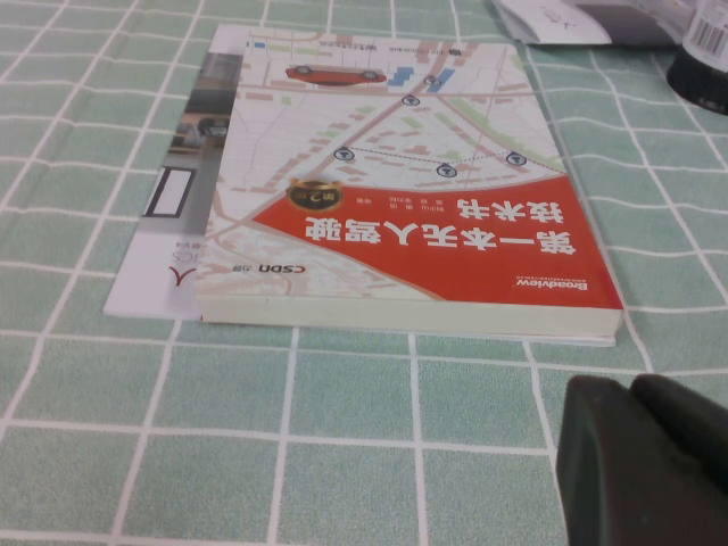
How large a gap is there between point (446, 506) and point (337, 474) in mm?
39

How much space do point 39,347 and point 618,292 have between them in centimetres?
25.2

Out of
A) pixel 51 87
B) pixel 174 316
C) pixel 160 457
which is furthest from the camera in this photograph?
pixel 51 87

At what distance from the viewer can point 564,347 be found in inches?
11.61

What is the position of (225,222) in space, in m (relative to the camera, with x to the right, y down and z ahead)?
(-0.059, -0.027, 0.311)

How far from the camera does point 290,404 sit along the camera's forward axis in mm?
262

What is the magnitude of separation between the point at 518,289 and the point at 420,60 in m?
0.221

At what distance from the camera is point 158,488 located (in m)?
0.233

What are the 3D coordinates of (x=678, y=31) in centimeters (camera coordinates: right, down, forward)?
(24.9, -19.5, 53.9)

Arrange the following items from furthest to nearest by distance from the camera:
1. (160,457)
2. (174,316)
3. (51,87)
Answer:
(51,87) > (174,316) > (160,457)

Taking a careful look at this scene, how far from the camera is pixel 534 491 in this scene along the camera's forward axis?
0.793 ft

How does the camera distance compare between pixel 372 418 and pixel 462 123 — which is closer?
pixel 372 418

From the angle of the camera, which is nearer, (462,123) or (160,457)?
(160,457)

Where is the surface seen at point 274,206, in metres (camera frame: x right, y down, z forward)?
(-0.039, -0.035, 0.322)

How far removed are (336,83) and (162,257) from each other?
0.170 meters

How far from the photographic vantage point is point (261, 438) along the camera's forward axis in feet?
0.821

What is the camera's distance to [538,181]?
0.358 metres

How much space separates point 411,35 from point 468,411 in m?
0.362

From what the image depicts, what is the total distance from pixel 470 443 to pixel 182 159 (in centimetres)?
22.3

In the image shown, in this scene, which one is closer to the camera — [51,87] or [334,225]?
[334,225]

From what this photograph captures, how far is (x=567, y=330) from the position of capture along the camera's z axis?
296 millimetres

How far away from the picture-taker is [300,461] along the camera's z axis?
0.244 meters

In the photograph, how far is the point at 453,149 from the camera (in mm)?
375
